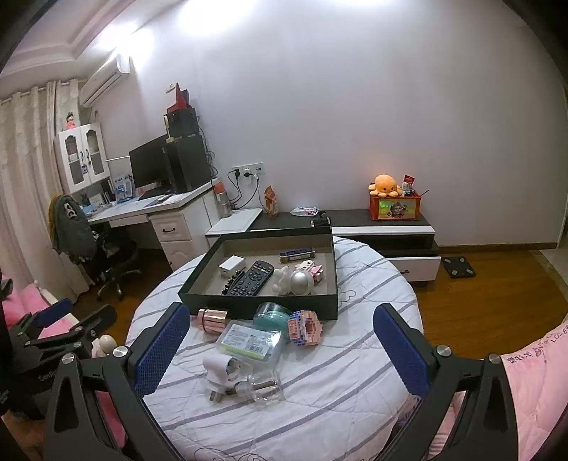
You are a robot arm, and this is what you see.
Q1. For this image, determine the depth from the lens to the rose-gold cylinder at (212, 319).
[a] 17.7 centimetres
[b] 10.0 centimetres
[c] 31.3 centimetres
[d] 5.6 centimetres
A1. c

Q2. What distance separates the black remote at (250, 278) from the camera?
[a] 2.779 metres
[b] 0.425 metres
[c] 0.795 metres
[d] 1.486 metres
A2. b

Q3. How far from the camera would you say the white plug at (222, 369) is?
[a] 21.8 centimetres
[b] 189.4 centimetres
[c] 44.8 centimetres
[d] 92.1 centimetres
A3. a

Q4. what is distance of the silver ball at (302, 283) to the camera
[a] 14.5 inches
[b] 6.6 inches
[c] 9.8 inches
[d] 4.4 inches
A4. a

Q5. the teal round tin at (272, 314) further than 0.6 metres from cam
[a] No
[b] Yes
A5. a

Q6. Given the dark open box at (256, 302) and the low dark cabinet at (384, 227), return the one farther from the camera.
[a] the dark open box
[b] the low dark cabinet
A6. b

